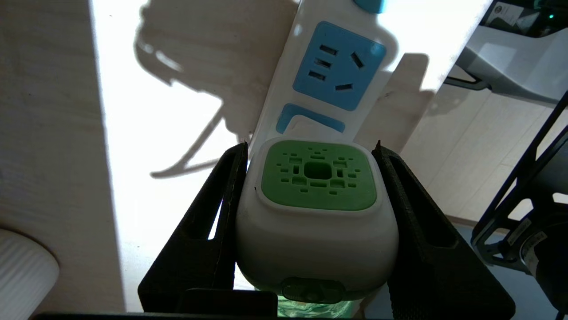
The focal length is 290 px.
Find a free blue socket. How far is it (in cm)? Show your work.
Position in the image: (339, 67)
Opposite edges: (324, 101), (353, 32)
Span in the image = sqrt((353 - 324)^2 + (101 - 32)^2) = 75 px
Physical span ≈ 4.0 cm
Depth = focal length * physical span / span in the image = 290 * 4.0 / 75 = 15.5 cm
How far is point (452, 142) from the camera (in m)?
1.166
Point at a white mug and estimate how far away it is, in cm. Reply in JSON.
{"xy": [22, 266], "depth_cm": 25.8}
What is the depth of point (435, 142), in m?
1.166
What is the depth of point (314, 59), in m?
0.158
